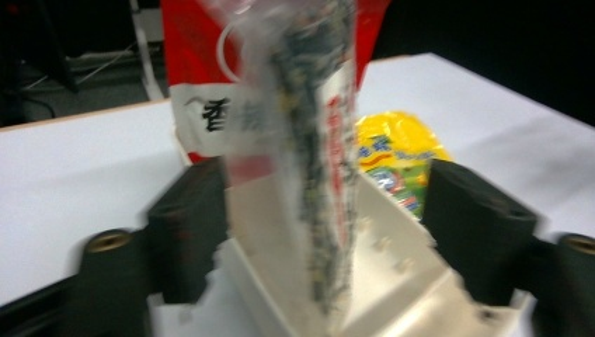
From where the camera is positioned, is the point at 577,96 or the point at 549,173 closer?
the point at 549,173

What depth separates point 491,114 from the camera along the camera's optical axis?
0.508 metres

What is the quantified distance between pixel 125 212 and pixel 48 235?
0.058 meters

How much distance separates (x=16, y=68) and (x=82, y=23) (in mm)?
434

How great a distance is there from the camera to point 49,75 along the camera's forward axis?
4.570 ft

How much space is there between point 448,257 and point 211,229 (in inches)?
2.58

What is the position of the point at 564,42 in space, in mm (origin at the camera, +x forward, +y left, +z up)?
(726, -641, 303)

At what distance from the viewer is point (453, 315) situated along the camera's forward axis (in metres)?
0.222

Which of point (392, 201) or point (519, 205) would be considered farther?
point (392, 201)

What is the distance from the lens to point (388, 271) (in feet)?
0.840

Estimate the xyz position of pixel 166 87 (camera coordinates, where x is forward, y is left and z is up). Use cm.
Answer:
(166.8, 72.2, 44.6)

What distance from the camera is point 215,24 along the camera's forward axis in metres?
0.202

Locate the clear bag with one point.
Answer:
[316,174]

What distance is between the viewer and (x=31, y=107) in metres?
1.408

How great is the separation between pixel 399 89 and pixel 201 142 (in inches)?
16.02

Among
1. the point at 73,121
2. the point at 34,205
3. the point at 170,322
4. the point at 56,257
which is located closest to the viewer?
the point at 170,322

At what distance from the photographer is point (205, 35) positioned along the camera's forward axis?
204 millimetres

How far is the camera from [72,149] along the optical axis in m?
0.332
